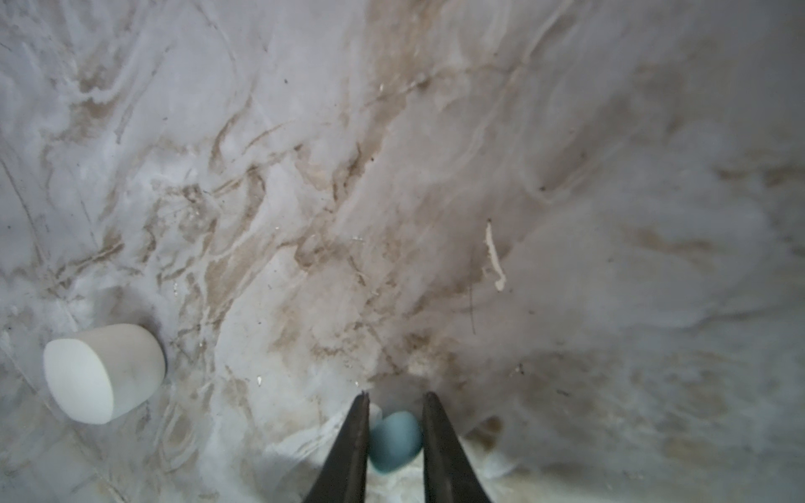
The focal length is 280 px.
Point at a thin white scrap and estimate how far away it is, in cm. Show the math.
Location: (490, 243)
Opposite edges: (487, 222), (502, 290)
Apparent size = √((502 − 487)² + (290 − 222)²) = 70 px
Real size ≈ 1.9 cm
Distance from the camera = focal length × real size ÷ apparent size = 280 × 1.9 ÷ 70 = 7.6 cm
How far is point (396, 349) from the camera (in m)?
0.098
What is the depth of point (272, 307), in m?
0.115
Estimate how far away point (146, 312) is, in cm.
14.5
